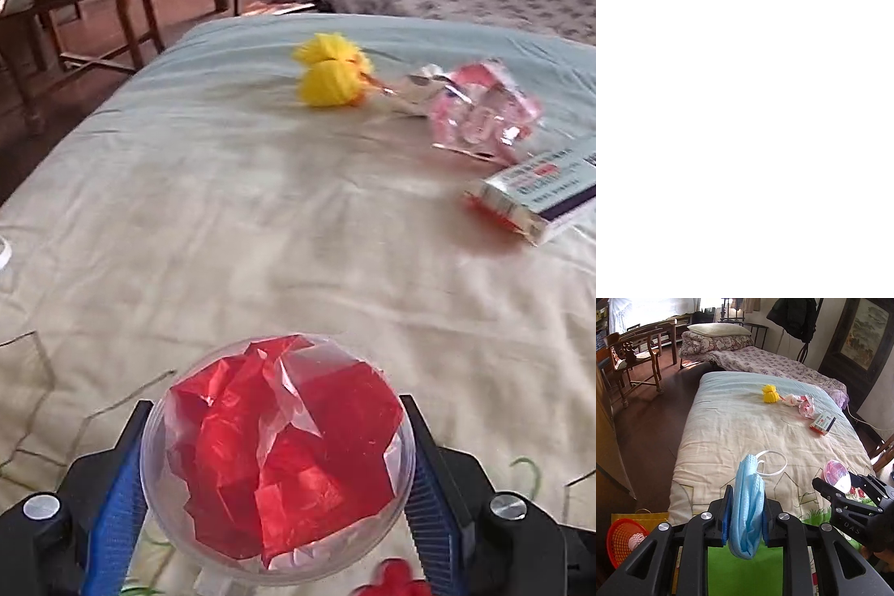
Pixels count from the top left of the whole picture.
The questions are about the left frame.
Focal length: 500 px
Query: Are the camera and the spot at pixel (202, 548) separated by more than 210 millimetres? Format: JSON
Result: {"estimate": false}
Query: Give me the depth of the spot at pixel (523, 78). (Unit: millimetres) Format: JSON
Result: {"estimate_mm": 307}
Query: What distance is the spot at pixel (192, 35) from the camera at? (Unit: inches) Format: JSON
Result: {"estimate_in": 17.2}
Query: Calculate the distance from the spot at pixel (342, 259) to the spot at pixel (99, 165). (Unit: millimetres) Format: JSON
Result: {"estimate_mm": 170}
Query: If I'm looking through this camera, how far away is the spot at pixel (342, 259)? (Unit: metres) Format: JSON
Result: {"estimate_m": 0.214}
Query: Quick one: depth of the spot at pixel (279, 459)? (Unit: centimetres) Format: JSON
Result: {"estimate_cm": 9.6}
